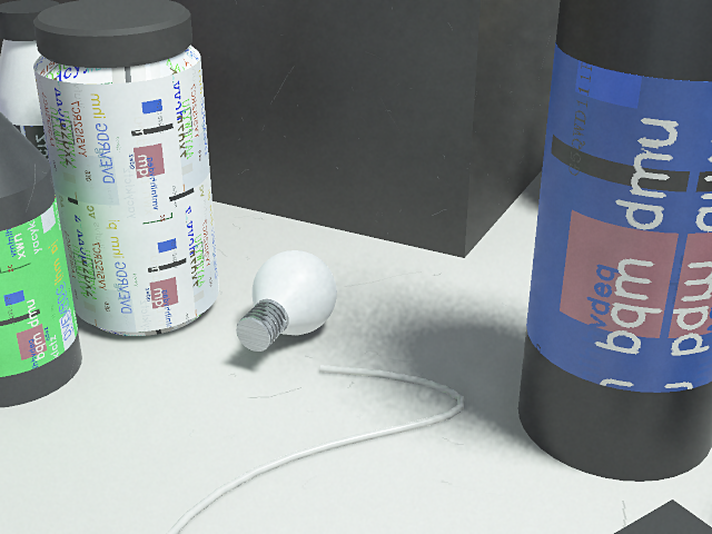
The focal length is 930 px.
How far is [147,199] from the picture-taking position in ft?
1.277

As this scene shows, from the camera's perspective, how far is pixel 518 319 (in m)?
0.438

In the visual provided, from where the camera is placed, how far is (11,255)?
0.351 m

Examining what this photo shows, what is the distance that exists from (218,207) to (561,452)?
0.279 metres

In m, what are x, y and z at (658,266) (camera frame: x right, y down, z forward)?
(0.097, 0.000, 0.297)

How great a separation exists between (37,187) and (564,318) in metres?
0.203

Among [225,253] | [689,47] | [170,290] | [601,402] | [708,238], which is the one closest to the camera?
[689,47]

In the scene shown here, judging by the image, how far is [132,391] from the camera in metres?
0.388

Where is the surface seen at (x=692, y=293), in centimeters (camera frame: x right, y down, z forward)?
(11.0, 0.9, 30.1)

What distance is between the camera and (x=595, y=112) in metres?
0.286

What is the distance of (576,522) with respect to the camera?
32.0cm

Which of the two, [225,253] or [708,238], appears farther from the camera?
[225,253]

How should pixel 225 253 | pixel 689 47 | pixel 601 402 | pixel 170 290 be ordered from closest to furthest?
1. pixel 689 47
2. pixel 601 402
3. pixel 170 290
4. pixel 225 253

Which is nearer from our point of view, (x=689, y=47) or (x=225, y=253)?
(x=689, y=47)

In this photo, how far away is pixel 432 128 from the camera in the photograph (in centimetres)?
46.9

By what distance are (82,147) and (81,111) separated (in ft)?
0.050

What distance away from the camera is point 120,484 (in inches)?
13.27

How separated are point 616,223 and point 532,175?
0.957ft

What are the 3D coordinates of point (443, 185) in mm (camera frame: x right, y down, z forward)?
(45, -42, 480)

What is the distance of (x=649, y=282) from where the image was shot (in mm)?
300

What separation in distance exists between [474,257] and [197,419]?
7.43 inches

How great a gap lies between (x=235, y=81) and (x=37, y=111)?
11.3 cm

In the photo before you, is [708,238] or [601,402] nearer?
[708,238]
